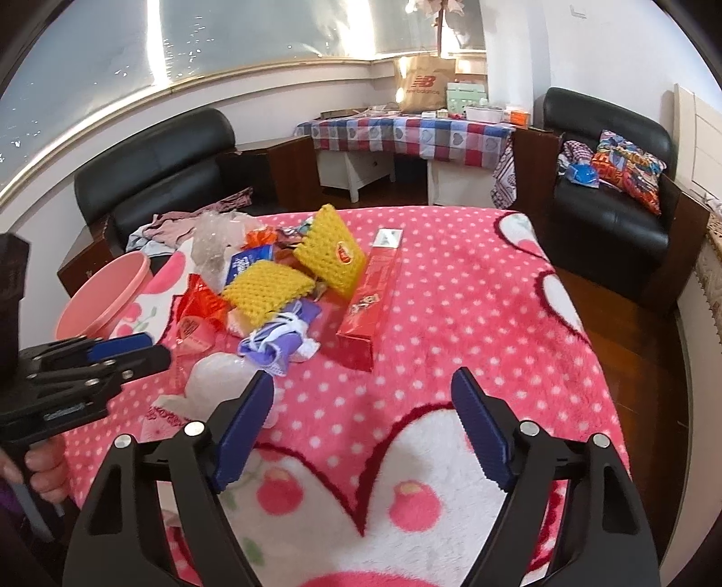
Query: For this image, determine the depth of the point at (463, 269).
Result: 26.9 cm or so.
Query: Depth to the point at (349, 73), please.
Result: Somewhere near 155.1 cm.
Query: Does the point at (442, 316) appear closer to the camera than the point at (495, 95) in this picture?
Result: Yes
